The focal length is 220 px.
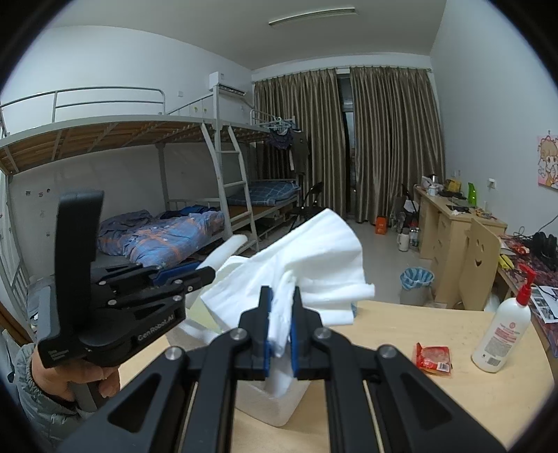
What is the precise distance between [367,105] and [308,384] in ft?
11.849

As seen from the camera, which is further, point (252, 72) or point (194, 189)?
point (252, 72)

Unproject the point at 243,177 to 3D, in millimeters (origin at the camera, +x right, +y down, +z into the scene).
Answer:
(-337, -567, 1944)

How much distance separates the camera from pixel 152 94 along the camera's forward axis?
1816 millimetres

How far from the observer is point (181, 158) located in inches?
96.44

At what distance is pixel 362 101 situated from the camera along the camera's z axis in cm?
271.9

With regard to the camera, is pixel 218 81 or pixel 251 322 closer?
pixel 251 322

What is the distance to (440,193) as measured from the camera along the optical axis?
6.266 ft

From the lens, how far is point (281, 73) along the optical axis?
3.108 m

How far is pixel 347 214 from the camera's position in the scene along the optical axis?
3633 millimetres

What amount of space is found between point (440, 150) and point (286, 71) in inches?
117.41

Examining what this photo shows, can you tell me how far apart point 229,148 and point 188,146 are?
29.93 inches

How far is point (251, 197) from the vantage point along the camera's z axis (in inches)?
124.63

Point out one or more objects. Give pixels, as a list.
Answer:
- upright white pump bottle [502,330]

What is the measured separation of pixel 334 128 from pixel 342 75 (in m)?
1.045

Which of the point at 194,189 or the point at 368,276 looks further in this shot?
the point at 194,189

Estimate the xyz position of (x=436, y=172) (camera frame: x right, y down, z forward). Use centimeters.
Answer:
(242.4, -100.6, 253.8)

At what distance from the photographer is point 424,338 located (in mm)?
312
